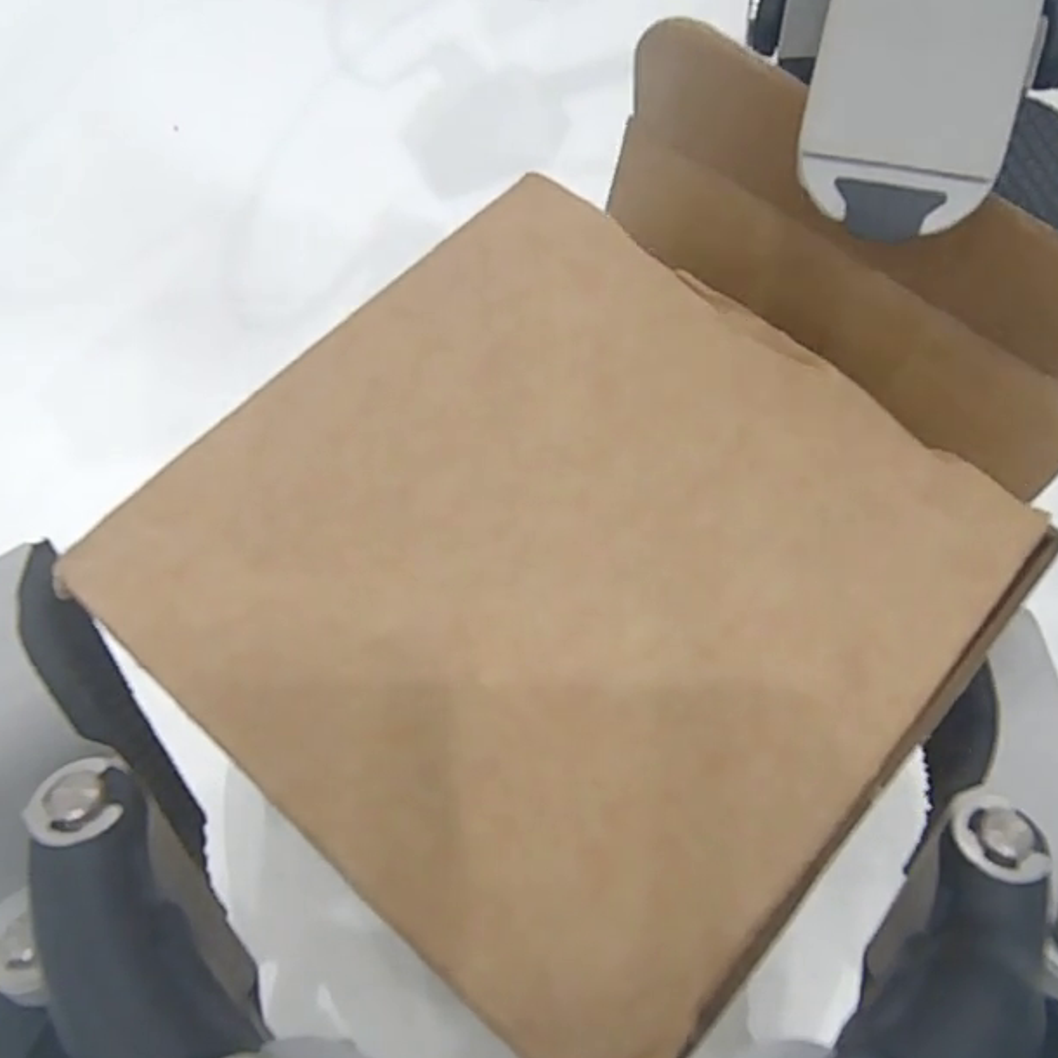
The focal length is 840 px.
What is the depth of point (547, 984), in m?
0.074
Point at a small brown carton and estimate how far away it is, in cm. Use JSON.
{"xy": [574, 613], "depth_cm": 8.8}
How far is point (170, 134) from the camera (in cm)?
22.9
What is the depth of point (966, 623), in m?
0.091
